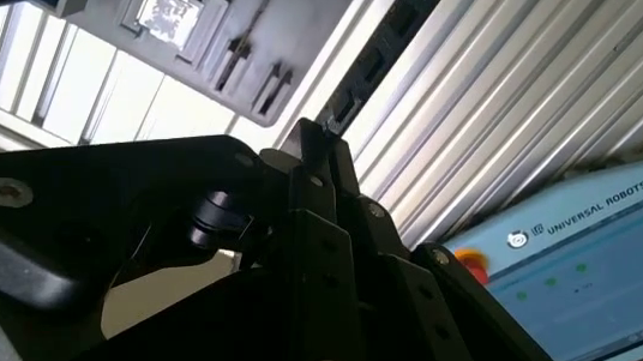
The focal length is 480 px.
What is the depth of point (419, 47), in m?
0.349
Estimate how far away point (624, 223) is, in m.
0.380
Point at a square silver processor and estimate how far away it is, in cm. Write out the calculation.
Location: (169, 12)
Opposite edges: (144, 2), (194, 27)
Apparent size = sqrt((194 - 144)**2 + (27 - 2)**2) = 56 px
True size ~ 3.6 cm
Depth = focal length * true size / apparent size = 480 * 3.6 / 56 = 30.9 cm
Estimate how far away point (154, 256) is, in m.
0.097
